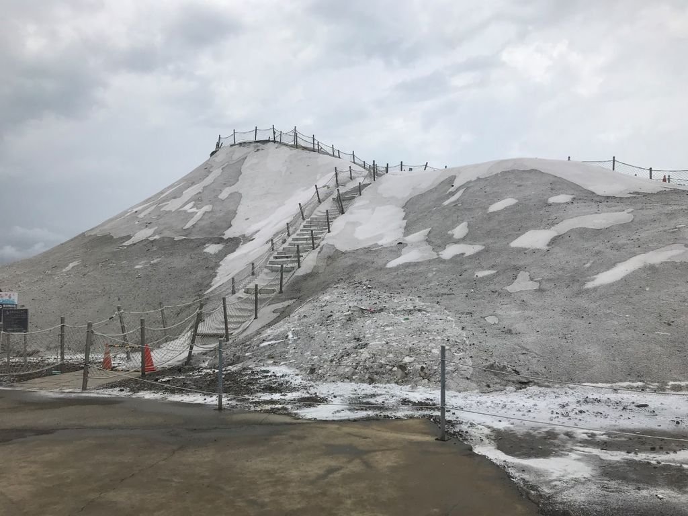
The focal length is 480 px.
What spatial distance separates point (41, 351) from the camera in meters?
17.1

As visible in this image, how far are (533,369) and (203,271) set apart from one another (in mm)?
16540

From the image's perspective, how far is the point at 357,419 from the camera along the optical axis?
711 centimetres

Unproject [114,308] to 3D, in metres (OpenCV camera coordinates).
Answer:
(-9.44, 2.09, 19.88)

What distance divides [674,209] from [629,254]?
10.00 feet

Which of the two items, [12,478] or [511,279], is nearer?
[12,478]

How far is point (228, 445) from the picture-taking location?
6062 millimetres

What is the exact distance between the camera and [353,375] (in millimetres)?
9188

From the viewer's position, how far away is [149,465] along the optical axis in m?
5.40

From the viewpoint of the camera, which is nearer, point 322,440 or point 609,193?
point 322,440

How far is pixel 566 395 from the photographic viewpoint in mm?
7809

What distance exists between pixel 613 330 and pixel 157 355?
11.5m

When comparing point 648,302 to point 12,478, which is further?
point 648,302

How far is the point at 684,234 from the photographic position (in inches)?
458

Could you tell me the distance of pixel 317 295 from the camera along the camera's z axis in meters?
13.8

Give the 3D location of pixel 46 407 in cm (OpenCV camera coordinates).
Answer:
(-527, 264, 855)

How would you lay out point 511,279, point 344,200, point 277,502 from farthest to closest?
point 344,200 → point 511,279 → point 277,502

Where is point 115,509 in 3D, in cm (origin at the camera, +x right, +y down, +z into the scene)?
(-205, 226, 434)

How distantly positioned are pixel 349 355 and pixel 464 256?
19.0 ft

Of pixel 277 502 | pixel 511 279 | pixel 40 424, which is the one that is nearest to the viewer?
pixel 277 502

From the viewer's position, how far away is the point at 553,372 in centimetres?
855

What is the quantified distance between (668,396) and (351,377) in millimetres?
5159

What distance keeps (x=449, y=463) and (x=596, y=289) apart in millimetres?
7030
